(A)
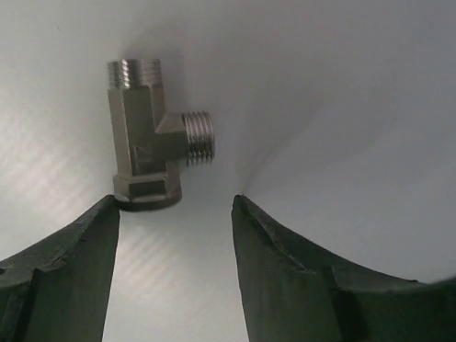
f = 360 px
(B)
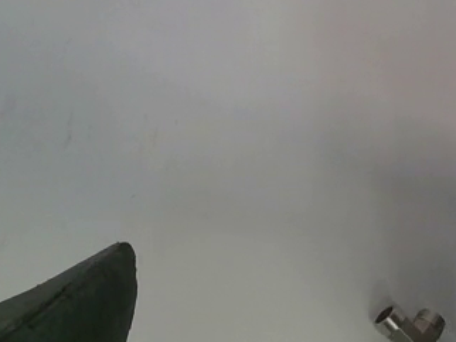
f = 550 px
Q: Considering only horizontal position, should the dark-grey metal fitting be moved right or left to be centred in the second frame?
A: left
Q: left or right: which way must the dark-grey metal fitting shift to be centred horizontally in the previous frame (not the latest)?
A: right
